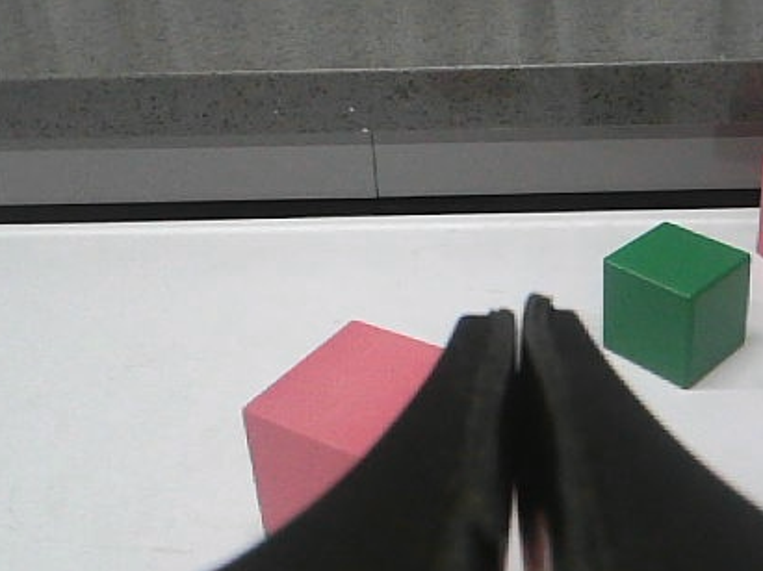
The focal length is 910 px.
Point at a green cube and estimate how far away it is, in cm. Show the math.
Pixel: (676, 284)
Opposite edges: (604, 277), (744, 331)
Size in the image = √((744 − 604)² + (331 − 277)²) = 150 px
True size ≈ 7.1 cm
Distance = focal length × true size ÷ size in the image = 910 × 7.1 ÷ 150 = 43.1 cm
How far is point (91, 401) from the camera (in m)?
0.413
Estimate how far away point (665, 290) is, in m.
0.393
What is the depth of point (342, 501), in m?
0.072
